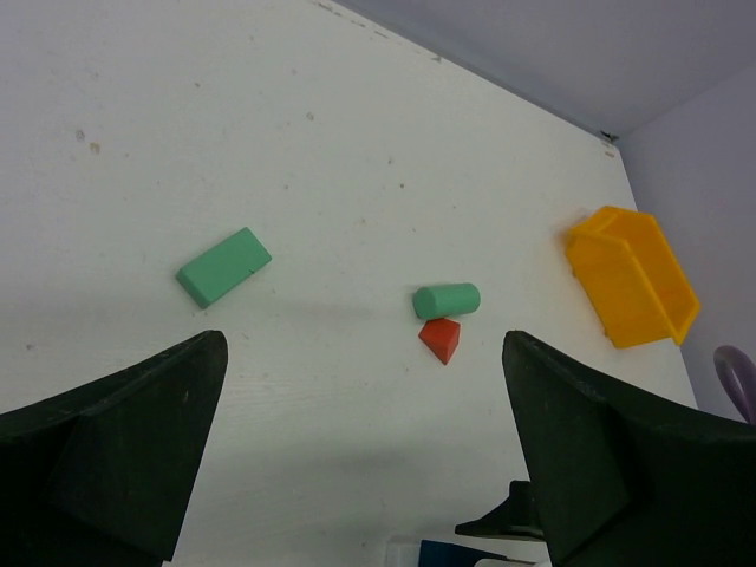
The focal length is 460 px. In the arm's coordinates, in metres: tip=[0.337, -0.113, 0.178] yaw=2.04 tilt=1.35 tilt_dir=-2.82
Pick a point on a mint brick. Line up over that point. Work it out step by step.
Mint brick: at (223, 266)
Spot straight below the gripper: (205, 436)
Gap right in the picture ≈ -0.012 m, ignoring height (the point only appears right of the landing spot because of the viewpoint)
Gap up in the picture ≈ 0.107 m
Picture right, in the arm's axes = (cos(yaw), sin(yaw)) = (cos(2.04), sin(2.04)) = (-0.452, 0.892)
Picture up, in the arm's axes = (-sin(yaw), cos(yaw)) = (-0.892, -0.452)
Move = gap right * picture right + gap up * picture up = -0.012 * (-0.452, 0.892) + 0.107 * (-0.892, -0.452) = (-0.090, -0.059) m
New position = tip + move = (0.337, -0.113) + (-0.090, -0.059) = (0.247, -0.172) m
Distance to move = sqrt((-0.090)^2 + (-0.059)^2) = 0.108 m
Lined up already (within 0.02 m)? 0.108 >= 0.02, so no
